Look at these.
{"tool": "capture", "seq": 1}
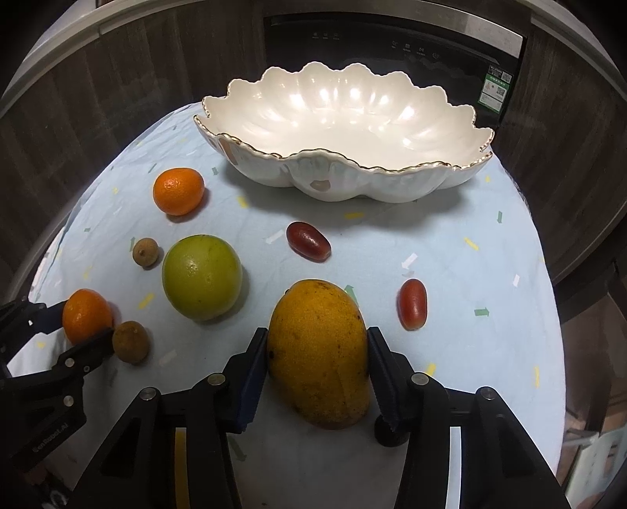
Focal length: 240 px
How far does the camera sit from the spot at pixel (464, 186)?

7.9 inches

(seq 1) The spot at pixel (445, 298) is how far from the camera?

5.6 inches

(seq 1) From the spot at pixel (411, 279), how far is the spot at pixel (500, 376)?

3.6 inches

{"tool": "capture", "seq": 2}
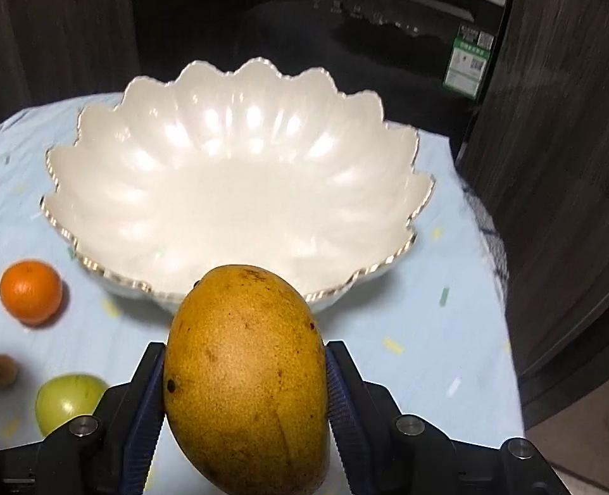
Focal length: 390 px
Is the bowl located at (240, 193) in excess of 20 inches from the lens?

no

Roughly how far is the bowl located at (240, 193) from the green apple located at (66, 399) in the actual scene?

8.5 inches

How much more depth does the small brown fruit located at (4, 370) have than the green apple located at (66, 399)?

1.0 inches

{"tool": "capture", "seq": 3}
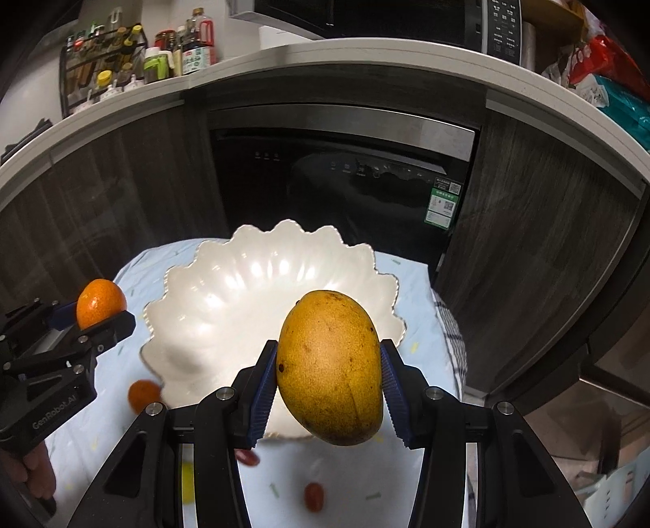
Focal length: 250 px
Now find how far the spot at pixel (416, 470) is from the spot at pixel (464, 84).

18.0 inches

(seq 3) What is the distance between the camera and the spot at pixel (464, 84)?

8.7 inches

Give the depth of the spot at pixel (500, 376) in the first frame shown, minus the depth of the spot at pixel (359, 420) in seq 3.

0.8 inches

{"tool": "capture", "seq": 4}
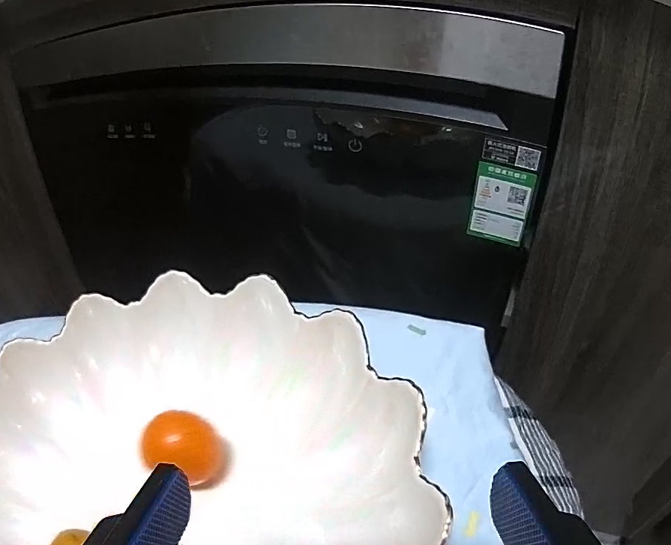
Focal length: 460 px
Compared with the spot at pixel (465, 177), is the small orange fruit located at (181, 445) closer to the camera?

yes

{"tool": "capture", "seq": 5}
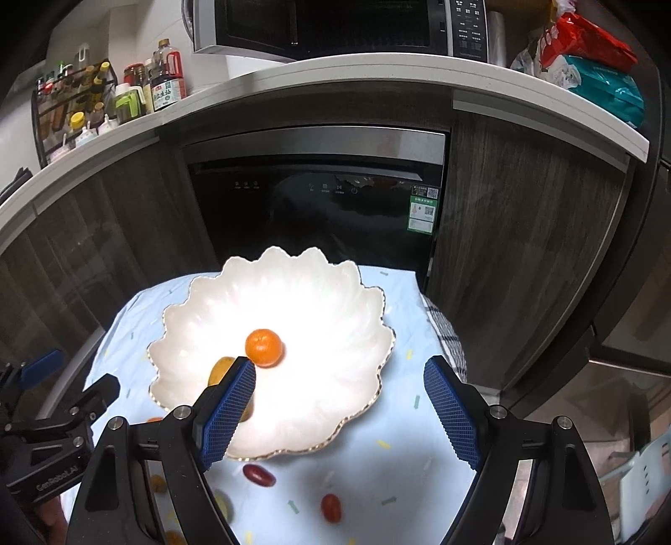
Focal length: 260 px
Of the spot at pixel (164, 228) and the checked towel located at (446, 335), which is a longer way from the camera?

the spot at pixel (164, 228)

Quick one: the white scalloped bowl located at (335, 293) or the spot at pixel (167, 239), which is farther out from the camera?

the spot at pixel (167, 239)

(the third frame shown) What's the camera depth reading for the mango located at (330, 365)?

3.7 inches

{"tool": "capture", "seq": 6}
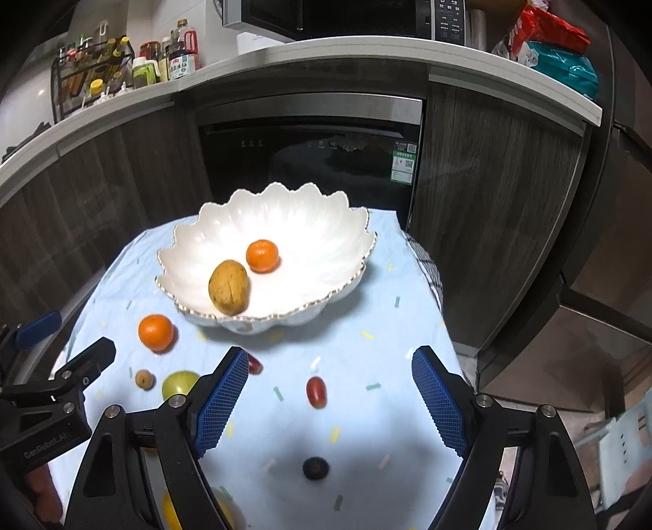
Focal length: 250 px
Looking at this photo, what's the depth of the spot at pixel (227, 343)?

10.2 inches

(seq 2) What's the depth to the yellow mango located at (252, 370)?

3.8 inches

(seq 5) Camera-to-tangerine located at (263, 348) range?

11.0 inches

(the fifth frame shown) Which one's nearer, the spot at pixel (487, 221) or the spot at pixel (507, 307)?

the spot at pixel (487, 221)

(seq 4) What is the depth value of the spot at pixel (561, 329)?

15.0 inches

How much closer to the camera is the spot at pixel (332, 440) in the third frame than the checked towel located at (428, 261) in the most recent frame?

10.5 inches

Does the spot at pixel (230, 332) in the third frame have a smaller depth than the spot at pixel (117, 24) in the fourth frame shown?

yes

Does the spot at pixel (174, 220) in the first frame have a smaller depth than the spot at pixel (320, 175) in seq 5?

yes

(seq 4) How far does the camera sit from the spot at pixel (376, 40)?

11.8 inches

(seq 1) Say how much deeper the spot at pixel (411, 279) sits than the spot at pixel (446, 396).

3.1 inches

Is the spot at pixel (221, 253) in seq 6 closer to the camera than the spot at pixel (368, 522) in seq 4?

no

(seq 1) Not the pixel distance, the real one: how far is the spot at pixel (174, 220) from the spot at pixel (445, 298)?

8.7 inches

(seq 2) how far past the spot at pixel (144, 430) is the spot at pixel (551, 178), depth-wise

13.7 inches

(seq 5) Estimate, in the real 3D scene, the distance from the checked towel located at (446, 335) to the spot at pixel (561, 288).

11.2 inches

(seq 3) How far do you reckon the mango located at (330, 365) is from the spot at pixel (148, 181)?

24.6 inches

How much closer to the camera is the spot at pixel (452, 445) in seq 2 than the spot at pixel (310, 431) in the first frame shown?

1.4 inches

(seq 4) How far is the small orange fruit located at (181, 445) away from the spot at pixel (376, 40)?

11.4 inches

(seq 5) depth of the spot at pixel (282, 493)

7.4 inches

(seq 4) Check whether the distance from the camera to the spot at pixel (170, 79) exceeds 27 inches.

no

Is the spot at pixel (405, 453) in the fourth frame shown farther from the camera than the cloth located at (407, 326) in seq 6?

no

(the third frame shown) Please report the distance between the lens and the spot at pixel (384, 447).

7.7 inches

